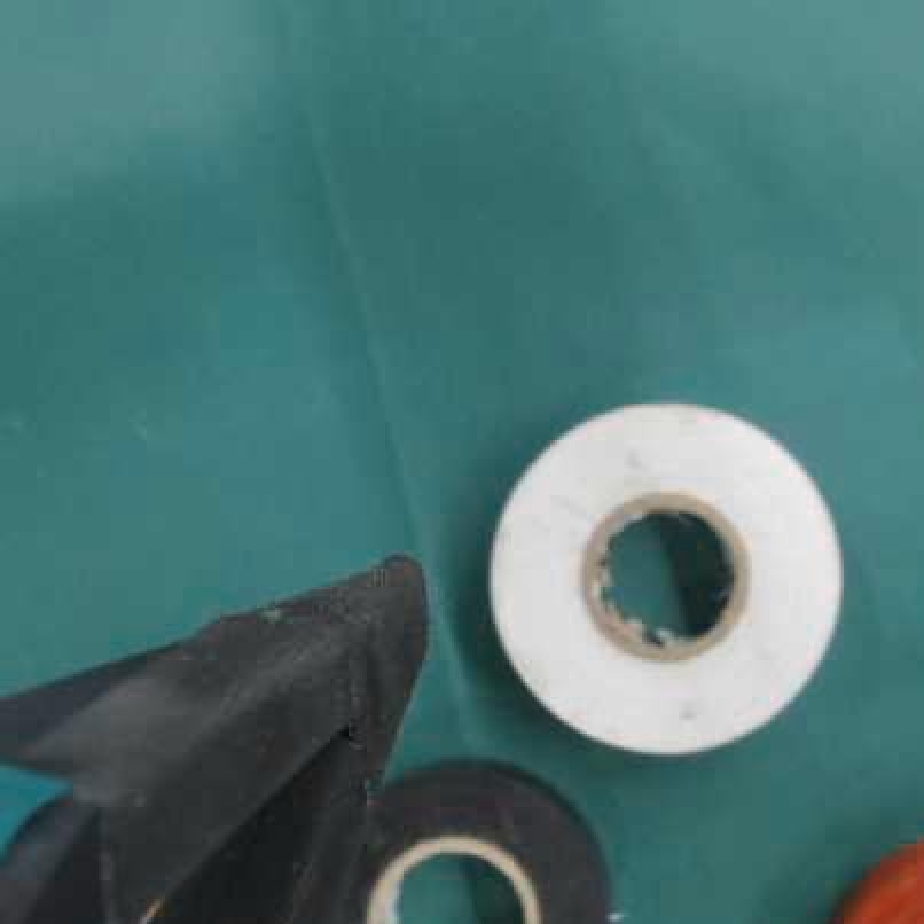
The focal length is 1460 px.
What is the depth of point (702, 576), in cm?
34.0
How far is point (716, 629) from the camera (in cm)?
32.1
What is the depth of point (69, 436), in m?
0.340
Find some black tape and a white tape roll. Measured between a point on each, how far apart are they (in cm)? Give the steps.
Black tape: pixel (496, 803), depth: about 32.0 cm
White tape roll: pixel (688, 693), depth: about 31.9 cm
Offset in the image plane: about 4.9 cm
Depth offset = 32.0 - 31.9 = 0.1 cm
Distance = sqrt(offset in the image plane^2 + depth offset^2) = sqrt(4.9^2 + 0.1^2) = 4.9 cm
